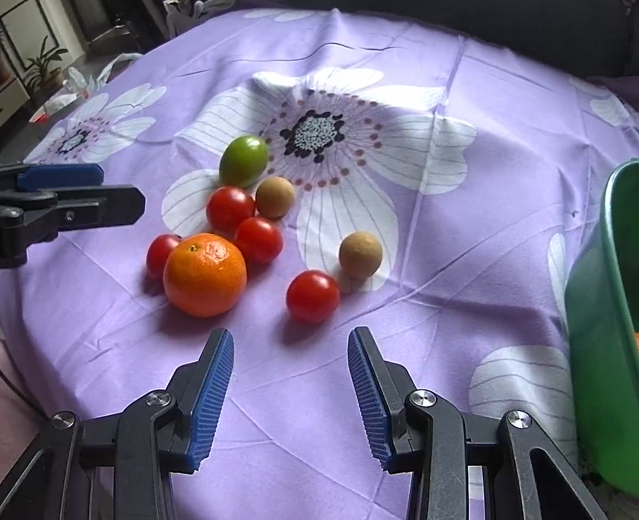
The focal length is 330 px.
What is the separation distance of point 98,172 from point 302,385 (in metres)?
0.179

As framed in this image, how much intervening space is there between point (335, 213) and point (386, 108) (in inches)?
3.86

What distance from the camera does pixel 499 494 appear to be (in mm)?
55

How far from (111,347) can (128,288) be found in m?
0.041

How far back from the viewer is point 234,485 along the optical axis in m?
0.113

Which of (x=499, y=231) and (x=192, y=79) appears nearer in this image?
(x=499, y=231)

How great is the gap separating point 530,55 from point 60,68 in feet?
8.125

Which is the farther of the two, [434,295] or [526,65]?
[526,65]

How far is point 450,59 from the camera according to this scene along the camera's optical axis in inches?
12.97

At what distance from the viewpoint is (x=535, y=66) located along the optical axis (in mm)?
339

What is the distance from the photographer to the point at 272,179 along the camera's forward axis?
0.702ft

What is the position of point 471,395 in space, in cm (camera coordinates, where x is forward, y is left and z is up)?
(13.1, -6.9, -6.1)

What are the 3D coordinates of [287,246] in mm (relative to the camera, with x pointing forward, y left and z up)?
(208, 20, 8)

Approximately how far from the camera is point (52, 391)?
129 mm

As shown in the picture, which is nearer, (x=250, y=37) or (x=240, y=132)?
(x=240, y=132)

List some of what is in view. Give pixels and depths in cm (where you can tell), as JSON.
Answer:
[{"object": "green fruit", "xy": [243, 161], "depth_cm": 22.2}, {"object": "green bowl", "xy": [619, 366]}]

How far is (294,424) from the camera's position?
137 millimetres

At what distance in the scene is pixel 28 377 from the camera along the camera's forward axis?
135mm
